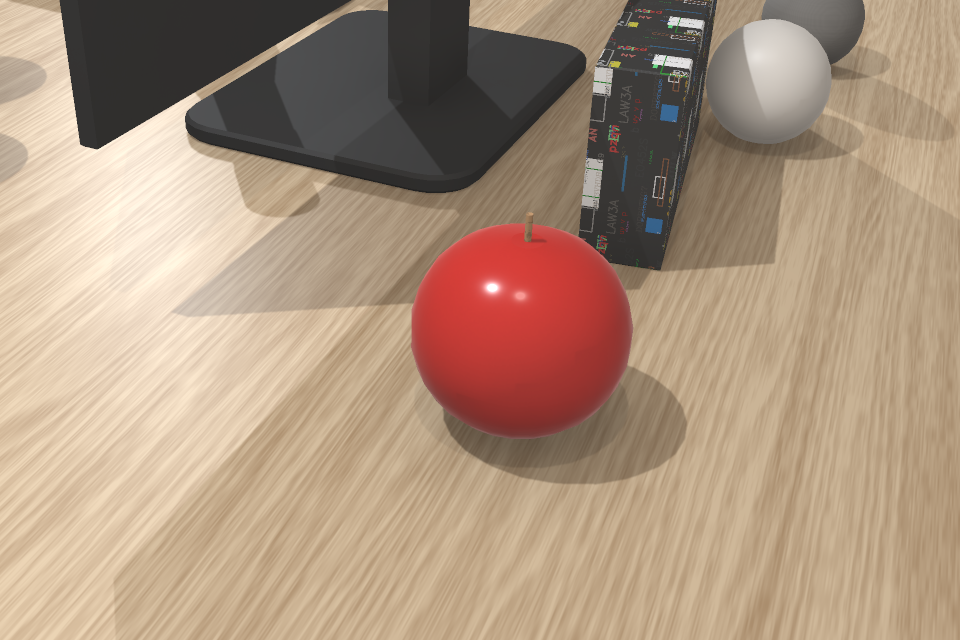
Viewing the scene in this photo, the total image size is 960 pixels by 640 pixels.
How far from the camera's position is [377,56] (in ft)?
2.42

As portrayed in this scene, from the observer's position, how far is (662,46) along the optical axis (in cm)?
53.1

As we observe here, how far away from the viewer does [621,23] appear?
0.55 metres

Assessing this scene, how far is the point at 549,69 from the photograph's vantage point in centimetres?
73.2

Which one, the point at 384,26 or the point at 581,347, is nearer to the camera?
the point at 581,347

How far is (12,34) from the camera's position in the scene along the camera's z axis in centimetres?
77.0

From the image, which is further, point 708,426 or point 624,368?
point 708,426

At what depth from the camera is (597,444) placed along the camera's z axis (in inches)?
17.39

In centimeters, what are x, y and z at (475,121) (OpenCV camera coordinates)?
(-0.2, -10.8, 66.0)

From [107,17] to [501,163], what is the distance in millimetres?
248

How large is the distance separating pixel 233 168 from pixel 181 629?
31.4 centimetres

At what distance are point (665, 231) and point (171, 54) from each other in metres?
0.22

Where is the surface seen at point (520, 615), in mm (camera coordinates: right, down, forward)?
(12, 90, 369)

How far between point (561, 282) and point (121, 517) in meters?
0.16

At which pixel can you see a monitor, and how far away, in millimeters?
(319, 82), 698 millimeters

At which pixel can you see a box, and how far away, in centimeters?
(644, 127), 51.7 centimeters

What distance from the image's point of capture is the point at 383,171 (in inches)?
23.91

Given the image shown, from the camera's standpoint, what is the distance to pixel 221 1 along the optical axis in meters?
0.51
